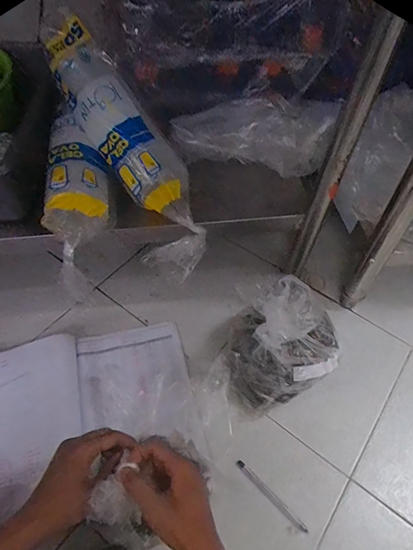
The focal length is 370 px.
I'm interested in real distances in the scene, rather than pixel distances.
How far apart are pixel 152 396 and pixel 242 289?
0.30 metres

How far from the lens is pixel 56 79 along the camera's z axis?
62.6 cm

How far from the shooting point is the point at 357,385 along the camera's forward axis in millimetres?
712

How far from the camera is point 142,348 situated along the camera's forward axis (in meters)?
0.73

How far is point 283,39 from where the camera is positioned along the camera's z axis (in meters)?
0.64

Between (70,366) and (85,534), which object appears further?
(70,366)

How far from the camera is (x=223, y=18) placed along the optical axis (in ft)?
1.92

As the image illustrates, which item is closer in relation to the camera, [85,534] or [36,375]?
[85,534]

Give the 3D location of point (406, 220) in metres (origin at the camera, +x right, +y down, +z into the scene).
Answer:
(0.322, -0.087, 0.600)

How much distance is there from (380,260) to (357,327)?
0.17m

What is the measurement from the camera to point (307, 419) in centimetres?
66.6

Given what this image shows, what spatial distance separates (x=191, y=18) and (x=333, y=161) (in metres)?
0.33

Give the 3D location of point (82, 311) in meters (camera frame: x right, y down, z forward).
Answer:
(-0.260, 0.077, 0.785)

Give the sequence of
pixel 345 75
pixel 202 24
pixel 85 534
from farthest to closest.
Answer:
pixel 345 75 > pixel 202 24 > pixel 85 534

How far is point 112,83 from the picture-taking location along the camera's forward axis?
608mm

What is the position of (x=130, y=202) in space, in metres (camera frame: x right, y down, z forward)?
(-0.132, -0.126, 0.650)

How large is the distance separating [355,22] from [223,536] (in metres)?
0.82

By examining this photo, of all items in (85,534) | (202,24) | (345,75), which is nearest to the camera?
(85,534)

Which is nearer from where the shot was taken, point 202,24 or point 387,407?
point 202,24

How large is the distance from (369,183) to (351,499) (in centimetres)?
55.1

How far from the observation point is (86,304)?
0.79 meters

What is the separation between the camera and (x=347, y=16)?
1.988 ft

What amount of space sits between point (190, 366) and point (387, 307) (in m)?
0.46
